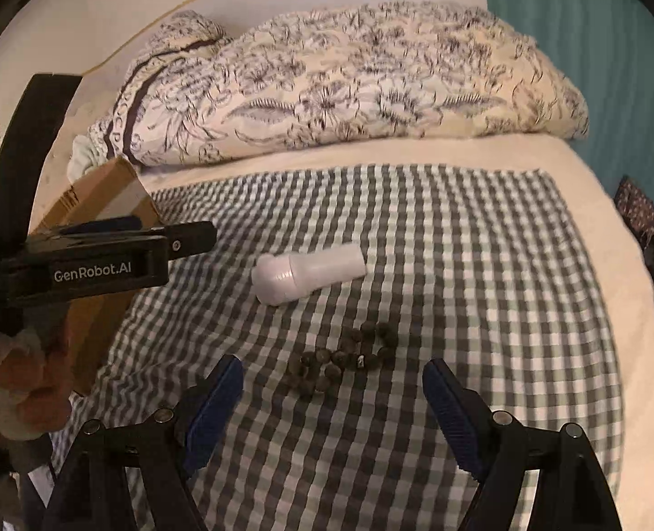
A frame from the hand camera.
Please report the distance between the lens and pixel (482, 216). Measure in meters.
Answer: 0.261 meters.
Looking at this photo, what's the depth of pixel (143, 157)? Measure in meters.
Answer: 0.494 meters.
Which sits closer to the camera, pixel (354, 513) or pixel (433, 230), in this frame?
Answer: Pixel (354, 513).
